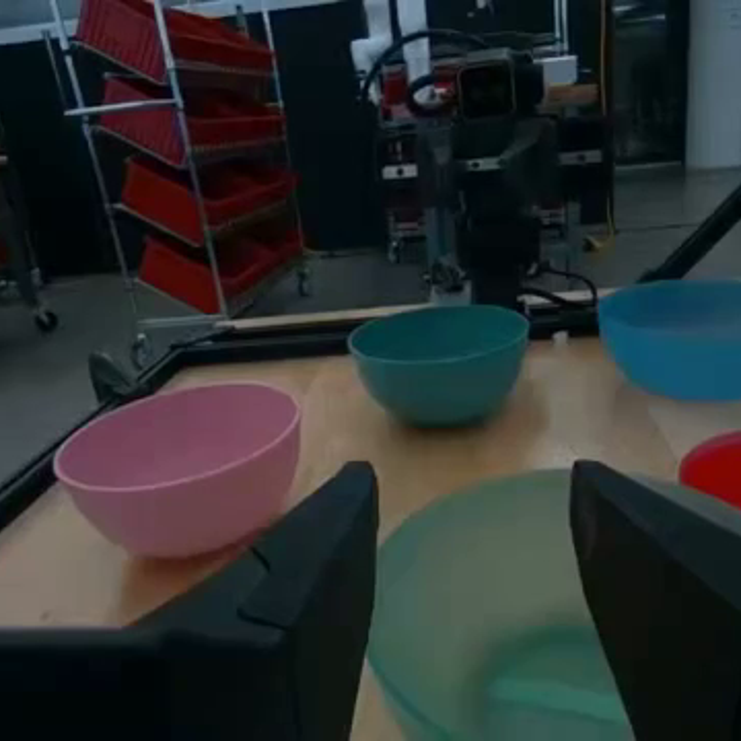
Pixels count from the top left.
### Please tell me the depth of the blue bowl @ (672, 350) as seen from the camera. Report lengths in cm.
About 52.7 centimetres.

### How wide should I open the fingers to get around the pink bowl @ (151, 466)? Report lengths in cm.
Close to 12.8 centimetres.

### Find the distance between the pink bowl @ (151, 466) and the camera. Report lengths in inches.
Somewhere near 18.4 inches.

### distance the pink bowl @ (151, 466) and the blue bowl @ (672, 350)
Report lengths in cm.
Estimated: 40.2 centimetres.

